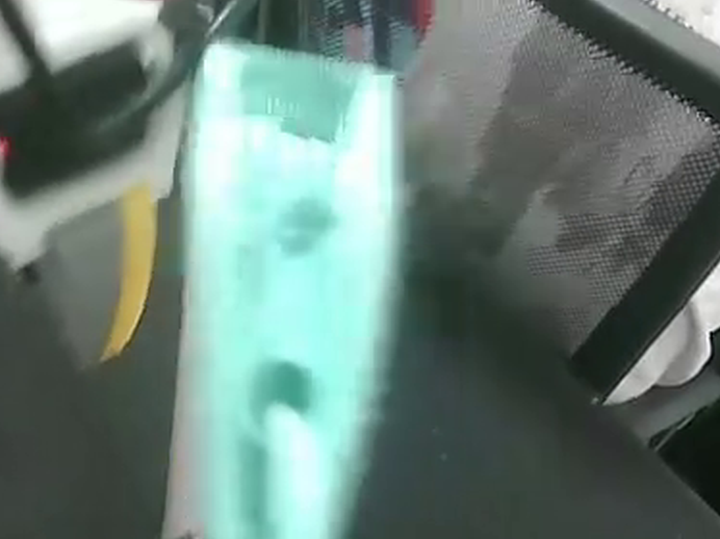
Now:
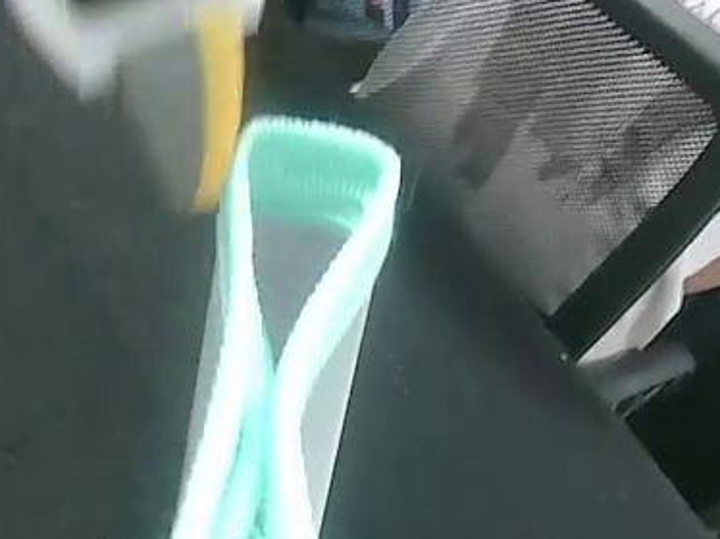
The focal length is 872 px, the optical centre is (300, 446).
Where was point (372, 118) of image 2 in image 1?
hidden
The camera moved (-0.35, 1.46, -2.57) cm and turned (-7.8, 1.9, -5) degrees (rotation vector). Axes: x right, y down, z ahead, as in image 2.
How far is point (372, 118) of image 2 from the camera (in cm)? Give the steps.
Same point in image 1: hidden, so can't triangulate
Estimated depth ~ 51.5 cm
